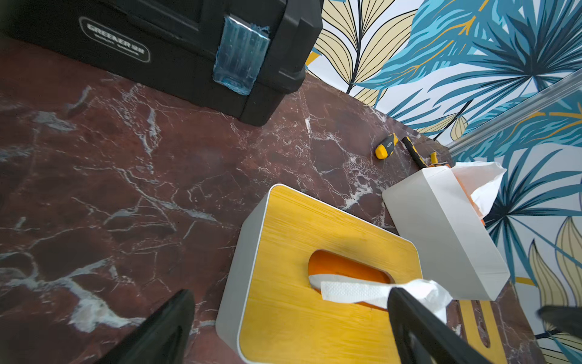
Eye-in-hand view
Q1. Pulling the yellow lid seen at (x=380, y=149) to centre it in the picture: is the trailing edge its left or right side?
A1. Right

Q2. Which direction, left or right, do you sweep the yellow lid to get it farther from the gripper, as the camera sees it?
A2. Right

